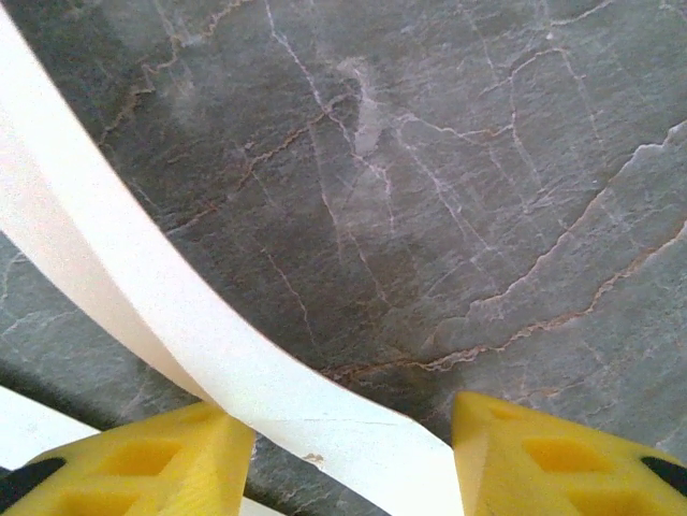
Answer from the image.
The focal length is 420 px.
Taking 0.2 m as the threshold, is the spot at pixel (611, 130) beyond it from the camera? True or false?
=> False.
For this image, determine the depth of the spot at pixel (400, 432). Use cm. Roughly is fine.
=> Maybe 9 cm.
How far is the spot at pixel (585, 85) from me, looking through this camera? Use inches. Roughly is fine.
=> 3 in.
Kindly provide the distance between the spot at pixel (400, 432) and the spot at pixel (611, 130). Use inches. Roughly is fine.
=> Around 3 in.
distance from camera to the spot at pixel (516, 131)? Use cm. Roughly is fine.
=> 8 cm from the camera.
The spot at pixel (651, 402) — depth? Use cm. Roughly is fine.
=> Somewhere near 11 cm.
